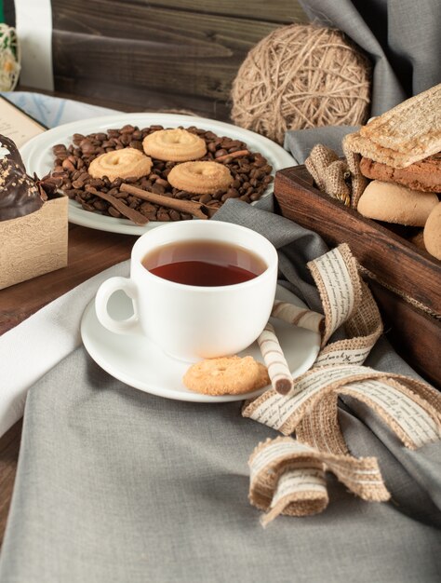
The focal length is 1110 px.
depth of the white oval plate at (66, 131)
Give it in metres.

That's 1.044 metres.

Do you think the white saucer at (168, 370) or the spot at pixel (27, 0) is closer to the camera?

The white saucer at (168, 370) is closer to the camera.

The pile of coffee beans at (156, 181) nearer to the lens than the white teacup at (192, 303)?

Nope

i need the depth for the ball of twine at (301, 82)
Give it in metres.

Roughly 1.043 metres.

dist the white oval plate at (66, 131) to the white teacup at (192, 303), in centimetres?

About 40.9 centimetres.

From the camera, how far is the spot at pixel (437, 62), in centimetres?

About 102.9 centimetres.

